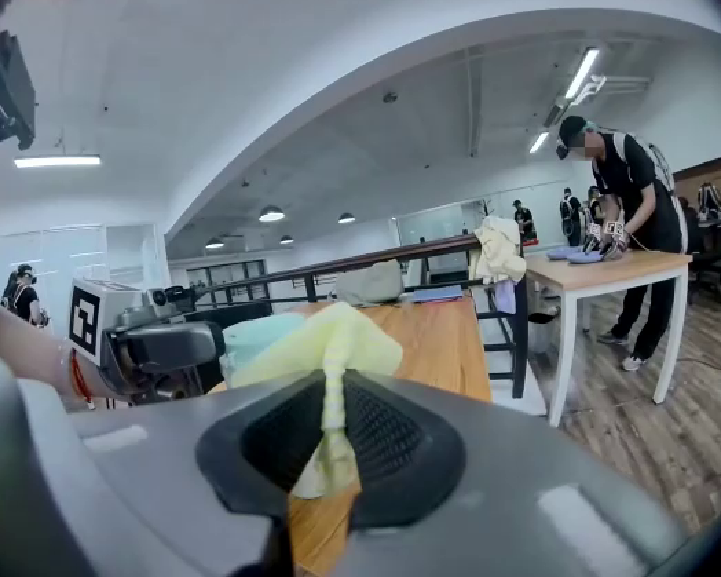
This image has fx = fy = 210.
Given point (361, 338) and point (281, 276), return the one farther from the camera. Of point (361, 338) and point (281, 276), the one with the larger depth is point (281, 276).
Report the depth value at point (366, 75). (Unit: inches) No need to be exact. Point (366, 75) sits 37 in from the camera.
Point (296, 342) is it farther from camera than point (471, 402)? Yep.
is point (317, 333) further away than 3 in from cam Yep.
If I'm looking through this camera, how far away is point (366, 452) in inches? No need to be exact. Seen from the camera, point (366, 452) lies at a depth of 3 in.
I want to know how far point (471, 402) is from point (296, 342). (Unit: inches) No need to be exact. Taking depth into account, point (471, 402) and point (296, 342) are 3 in apart.
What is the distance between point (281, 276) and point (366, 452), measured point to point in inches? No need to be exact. The straight-line distance between point (281, 276) and point (366, 452) is 62 in.
